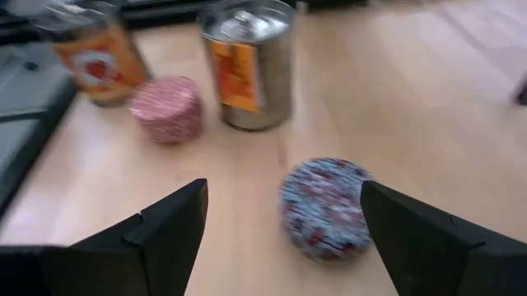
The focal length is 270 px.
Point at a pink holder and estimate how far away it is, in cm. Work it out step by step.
Pixel: (169, 107)
Edges: (134, 116), (202, 105)
Size in pixels = √((202 - 134)² + (116 - 105)²) = 69 px
Real size ≈ 5.8 cm
Depth = focal length · real size / size in pixels = 270 · 5.8 / 69 = 22.7 cm
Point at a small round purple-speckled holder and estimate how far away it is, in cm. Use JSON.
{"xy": [324, 205], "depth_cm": 15.4}
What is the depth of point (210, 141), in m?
0.250
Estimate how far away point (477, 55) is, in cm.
29.5
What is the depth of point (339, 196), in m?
0.156
